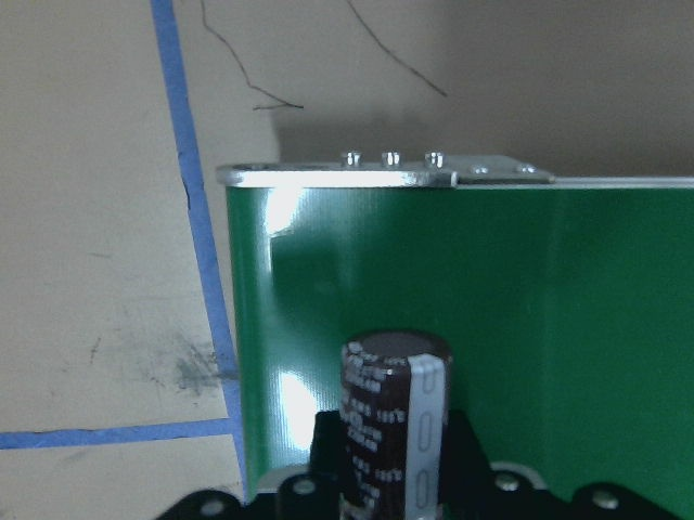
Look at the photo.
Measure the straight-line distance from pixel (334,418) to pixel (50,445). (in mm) 221 millimeters
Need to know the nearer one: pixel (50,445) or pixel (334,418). pixel (334,418)
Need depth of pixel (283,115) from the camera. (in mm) 232 millimeters
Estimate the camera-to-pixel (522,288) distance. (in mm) 179 millimeters
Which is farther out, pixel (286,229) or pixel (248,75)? pixel (248,75)
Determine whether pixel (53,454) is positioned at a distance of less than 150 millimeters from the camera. no
